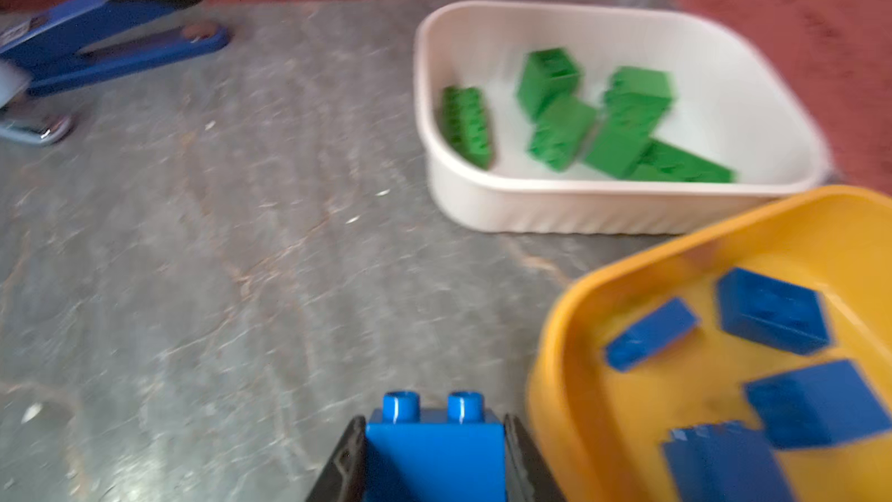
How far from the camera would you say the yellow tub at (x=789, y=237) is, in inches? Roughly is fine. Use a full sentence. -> Along the camera's viewing axis, the yellow tub at (x=789, y=237) is 9 inches out.
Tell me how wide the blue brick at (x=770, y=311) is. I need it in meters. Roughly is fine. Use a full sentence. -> For the blue brick at (x=770, y=311), the width is 0.04 meters.
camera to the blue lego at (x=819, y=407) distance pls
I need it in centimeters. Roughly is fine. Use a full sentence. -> From the lens, the blue lego at (x=819, y=407) is about 18 centimeters away.
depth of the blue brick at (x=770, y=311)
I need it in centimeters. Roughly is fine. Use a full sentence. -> The blue brick at (x=770, y=311) appears at a camera distance of 21 centimeters.
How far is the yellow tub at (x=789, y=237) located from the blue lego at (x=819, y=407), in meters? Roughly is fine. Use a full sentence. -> Between the yellow tub at (x=789, y=237) and the blue lego at (x=819, y=407), the distance is 0.10 meters.
